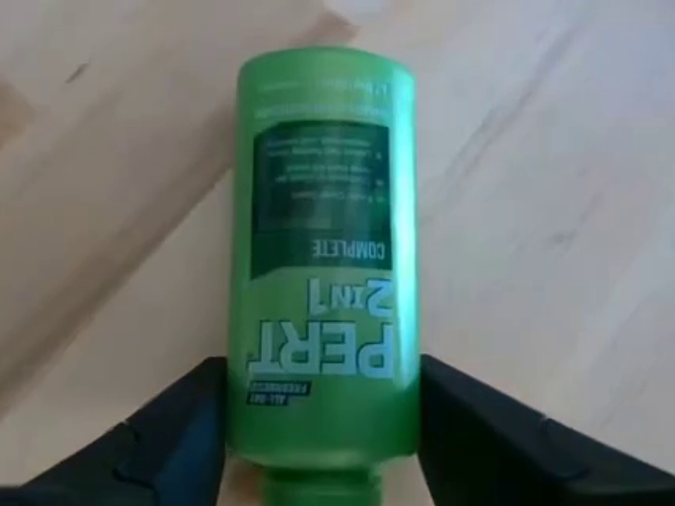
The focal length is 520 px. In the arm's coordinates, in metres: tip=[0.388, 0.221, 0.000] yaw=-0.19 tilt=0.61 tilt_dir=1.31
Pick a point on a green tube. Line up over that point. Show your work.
Green tube: pixel (324, 272)
Spot straight below the gripper: (327, 375)
Error right in the image ≈ -0.004 m
Error up in the image ≈ 0.015 m
Image right, in the arm's axes = (cos(yaw), sin(yaw)) = (cos(-0.19), sin(-0.19)) = (0.982, -0.189)
Image up, in the arm's axes = (-sin(yaw), cos(yaw)) = (0.189, 0.982)
Move = error right × image right + error up × image up = -0.004 × (0.982, -0.189) + 0.015 × (0.189, 0.982) = (-0.001, 0.015) m
New position = tip + move = (0.388, 0.221) + (-0.001, 0.015) = (0.387, 0.236) m
Length of the move = √((-0.001)² + 0.015²) = 0.015 m
Lined up already (within 0.02 m)? 0.015 < 0.02, so yes
